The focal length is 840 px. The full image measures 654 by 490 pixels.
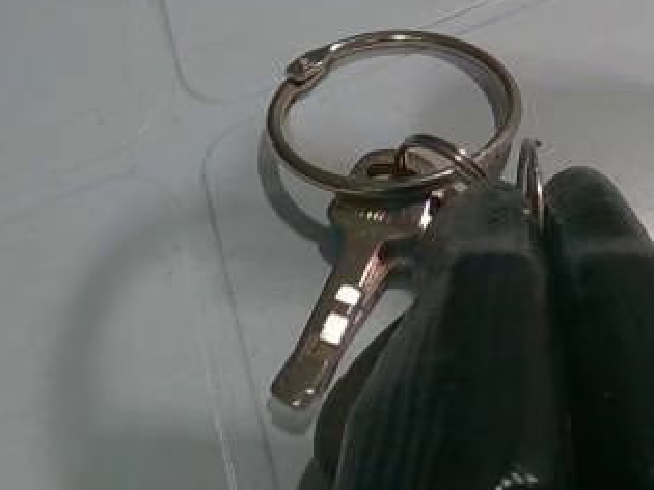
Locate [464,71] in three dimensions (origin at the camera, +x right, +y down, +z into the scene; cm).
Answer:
(2.8, -3.5, 16.7)

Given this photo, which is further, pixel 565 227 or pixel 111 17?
pixel 111 17

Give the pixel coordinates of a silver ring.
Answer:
[391,102]

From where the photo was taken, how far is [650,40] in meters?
0.14

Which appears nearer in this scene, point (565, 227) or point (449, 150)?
point (565, 227)

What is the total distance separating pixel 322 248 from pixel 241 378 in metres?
0.03

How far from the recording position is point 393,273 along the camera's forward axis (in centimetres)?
12.7

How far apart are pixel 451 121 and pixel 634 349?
10.0 cm

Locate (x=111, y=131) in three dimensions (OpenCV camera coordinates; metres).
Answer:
(-0.035, -0.019, 0.145)

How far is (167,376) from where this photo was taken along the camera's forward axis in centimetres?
12.0

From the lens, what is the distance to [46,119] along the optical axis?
0.450 feet

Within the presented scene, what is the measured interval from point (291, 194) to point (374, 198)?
0.02 meters

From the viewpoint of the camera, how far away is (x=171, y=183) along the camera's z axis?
148 millimetres

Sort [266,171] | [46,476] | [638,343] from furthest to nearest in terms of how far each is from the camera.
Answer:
[266,171] > [46,476] > [638,343]

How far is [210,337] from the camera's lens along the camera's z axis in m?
0.12

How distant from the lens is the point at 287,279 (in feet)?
0.42

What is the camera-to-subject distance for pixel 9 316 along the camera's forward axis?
136mm

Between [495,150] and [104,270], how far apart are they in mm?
67
